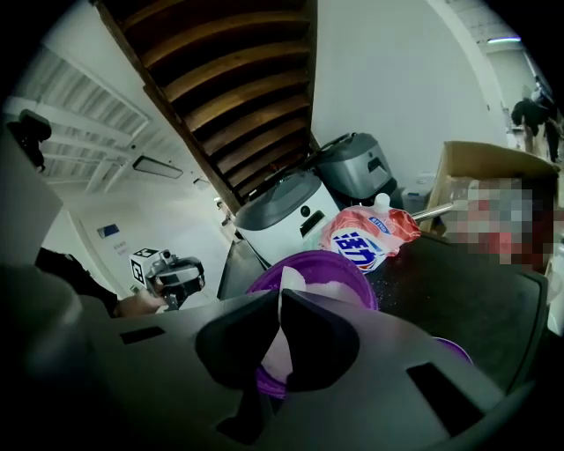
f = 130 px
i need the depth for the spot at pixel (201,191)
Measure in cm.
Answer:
388.1 cm
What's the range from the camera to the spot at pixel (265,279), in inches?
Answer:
8.0 in
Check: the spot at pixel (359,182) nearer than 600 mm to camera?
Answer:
no
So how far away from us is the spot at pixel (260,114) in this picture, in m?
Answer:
1.036 m
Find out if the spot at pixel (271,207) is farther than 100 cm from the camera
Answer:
no
